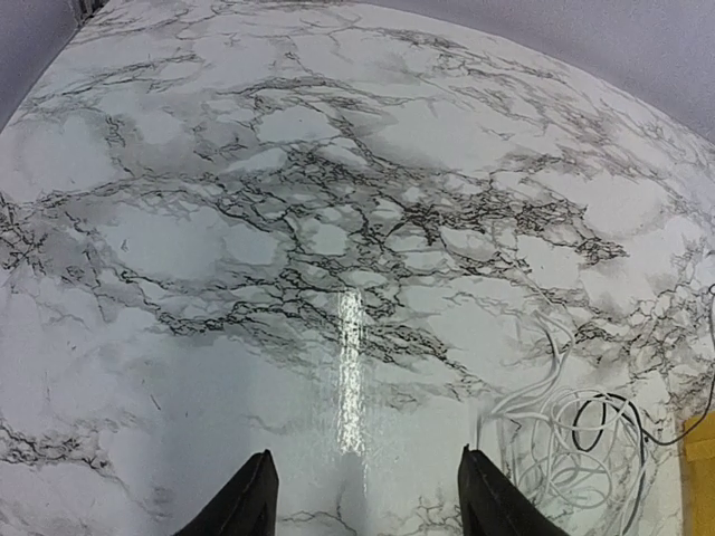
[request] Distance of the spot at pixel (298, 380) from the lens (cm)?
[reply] 18.0
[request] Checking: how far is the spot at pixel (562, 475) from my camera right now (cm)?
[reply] 18.1
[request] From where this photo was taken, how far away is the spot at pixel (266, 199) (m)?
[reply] 0.221
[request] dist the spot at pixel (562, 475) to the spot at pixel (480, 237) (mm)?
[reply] 161
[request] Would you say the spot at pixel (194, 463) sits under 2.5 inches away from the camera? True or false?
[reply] False
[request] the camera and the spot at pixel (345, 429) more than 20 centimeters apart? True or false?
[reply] False
